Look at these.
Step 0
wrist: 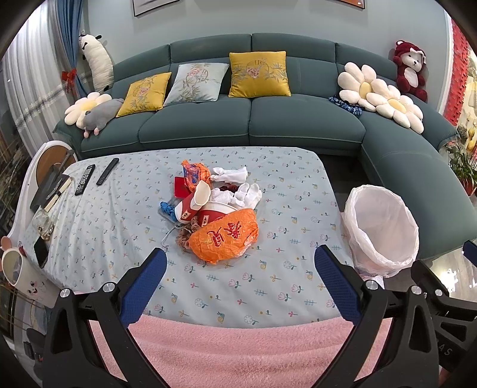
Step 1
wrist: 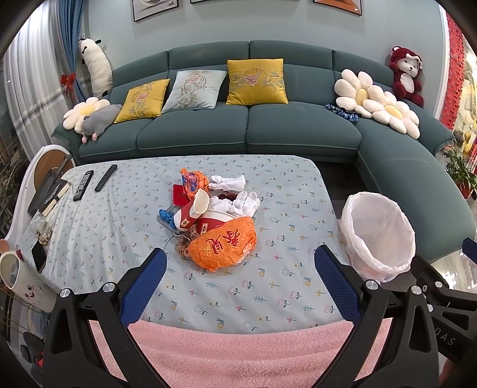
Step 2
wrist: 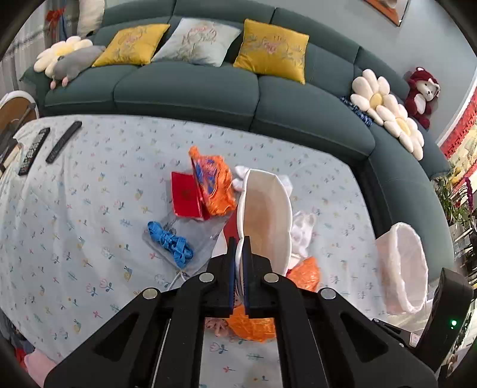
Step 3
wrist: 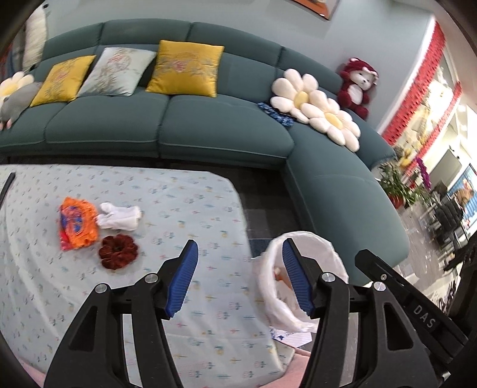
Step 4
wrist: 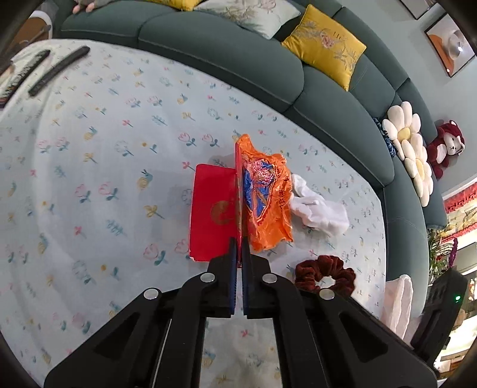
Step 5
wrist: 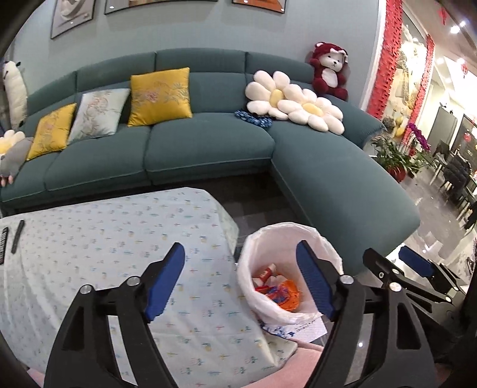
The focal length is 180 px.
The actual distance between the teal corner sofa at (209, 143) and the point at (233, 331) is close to 82 cm.
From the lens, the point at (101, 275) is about 31 cm away.
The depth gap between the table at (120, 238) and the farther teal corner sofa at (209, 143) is 51 cm.
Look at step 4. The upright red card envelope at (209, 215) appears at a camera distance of 15 cm.
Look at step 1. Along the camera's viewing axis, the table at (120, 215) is 47 cm out.
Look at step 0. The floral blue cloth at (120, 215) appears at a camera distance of 45 cm.
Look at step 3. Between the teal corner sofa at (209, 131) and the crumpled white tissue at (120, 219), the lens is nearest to the crumpled white tissue.
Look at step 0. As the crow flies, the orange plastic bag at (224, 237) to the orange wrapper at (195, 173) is 23 cm.
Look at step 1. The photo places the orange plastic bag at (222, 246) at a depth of 35 cm.
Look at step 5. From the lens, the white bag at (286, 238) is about 48 cm away.
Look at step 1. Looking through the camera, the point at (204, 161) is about 64 cm away.
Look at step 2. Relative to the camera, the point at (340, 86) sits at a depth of 102 cm.
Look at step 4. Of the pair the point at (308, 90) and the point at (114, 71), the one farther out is the point at (308, 90).
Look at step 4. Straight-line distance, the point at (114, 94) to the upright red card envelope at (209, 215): 22 cm.
